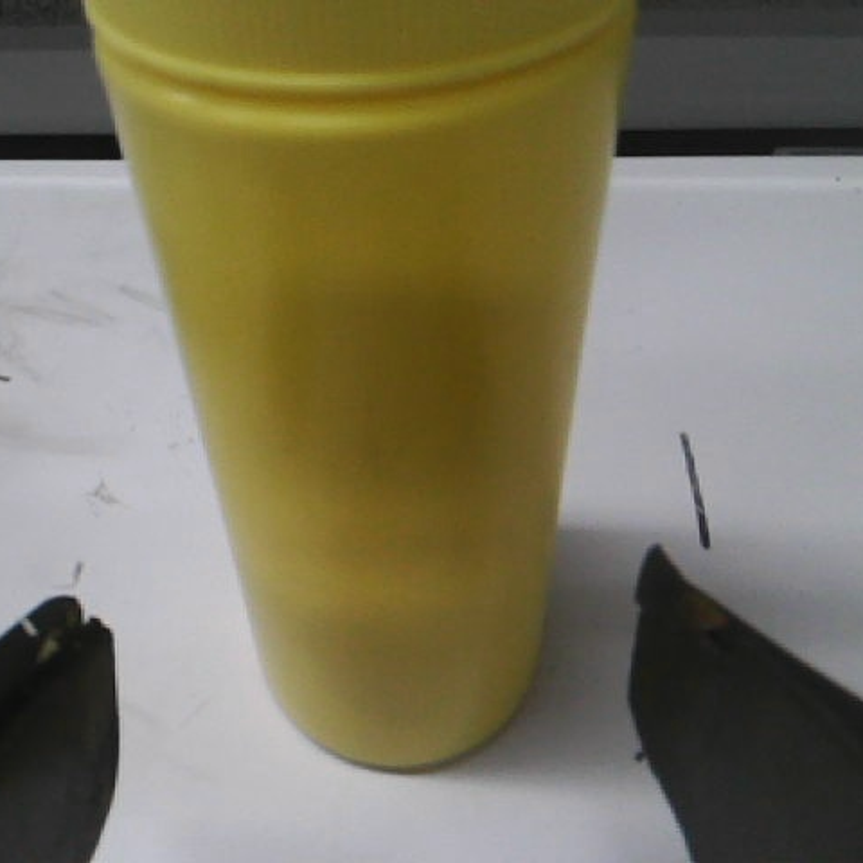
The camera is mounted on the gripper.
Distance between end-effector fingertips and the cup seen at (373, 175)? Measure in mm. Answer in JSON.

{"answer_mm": 62}

